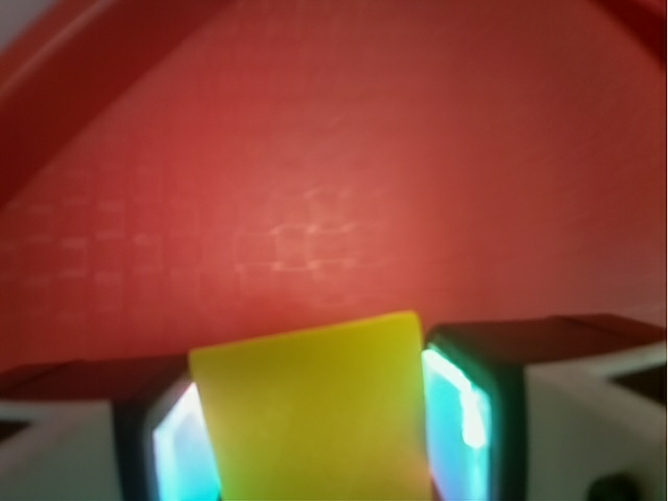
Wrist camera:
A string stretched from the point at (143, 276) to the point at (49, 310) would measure three centimetres.
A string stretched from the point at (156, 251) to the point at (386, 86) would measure eight centimetres.
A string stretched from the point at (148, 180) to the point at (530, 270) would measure eleven centimetres.
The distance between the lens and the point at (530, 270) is nine centimetres.
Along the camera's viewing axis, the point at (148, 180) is nine centimetres out.
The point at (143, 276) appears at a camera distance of nine centimetres.
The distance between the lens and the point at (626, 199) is ten centimetres.
